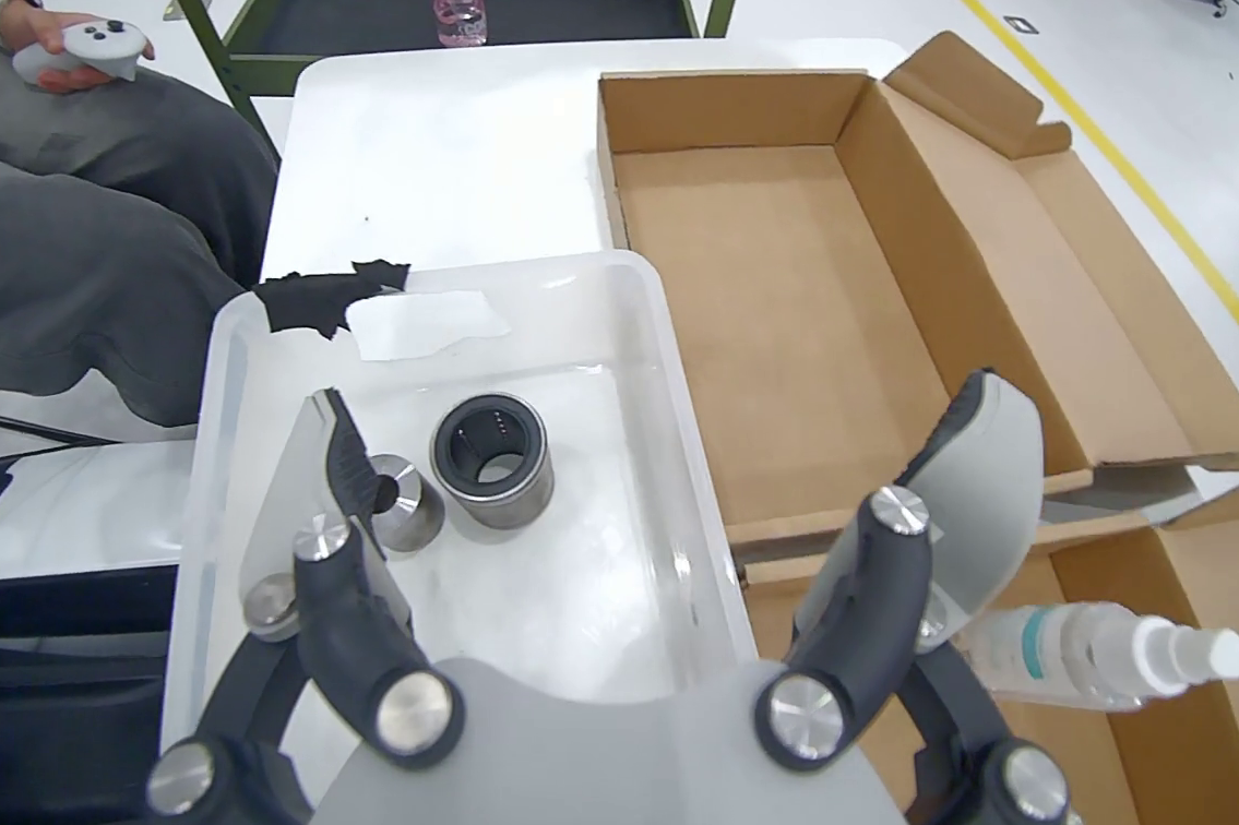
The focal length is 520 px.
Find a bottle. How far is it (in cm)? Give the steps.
Pixel: (1091, 655)
Edges: (1104, 602), (1104, 709)
Apparent span = 709 - 602 = 107 px
Real span ≈ 3.9 cm
Distance from the camera = focal length × real span / apparent span = 520 × 3.9 / 107 = 19.0 cm
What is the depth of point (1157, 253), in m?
1.34
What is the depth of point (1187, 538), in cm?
24.3
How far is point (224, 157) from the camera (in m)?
0.58
